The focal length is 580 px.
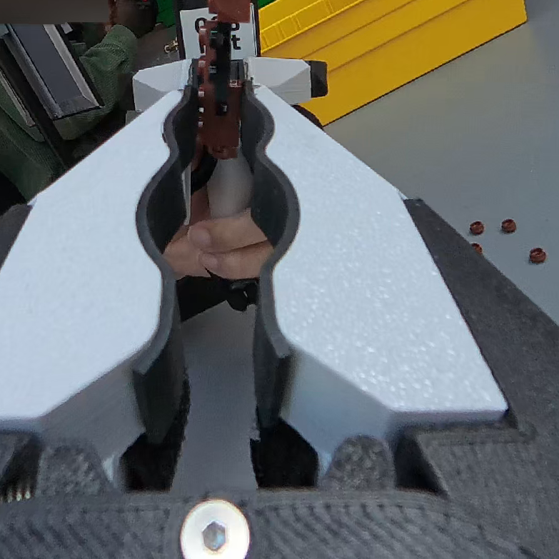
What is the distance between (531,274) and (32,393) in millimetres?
296

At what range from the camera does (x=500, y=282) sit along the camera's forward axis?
3.39 inches

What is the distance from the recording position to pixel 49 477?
6.2 cm

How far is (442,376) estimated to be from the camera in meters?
0.075

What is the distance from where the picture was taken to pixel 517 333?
0.263 feet

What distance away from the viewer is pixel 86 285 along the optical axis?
80mm

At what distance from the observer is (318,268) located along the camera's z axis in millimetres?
86

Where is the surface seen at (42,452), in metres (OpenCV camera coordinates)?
(-0.026, 0.018, 0.066)

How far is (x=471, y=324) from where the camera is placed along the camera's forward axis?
81 millimetres

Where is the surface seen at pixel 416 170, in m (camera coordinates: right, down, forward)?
(0.102, -0.086, 0.438)

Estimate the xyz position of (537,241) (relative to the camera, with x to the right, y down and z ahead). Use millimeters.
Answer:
(139, -26, 333)

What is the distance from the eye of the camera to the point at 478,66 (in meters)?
0.527

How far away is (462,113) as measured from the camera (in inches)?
18.68
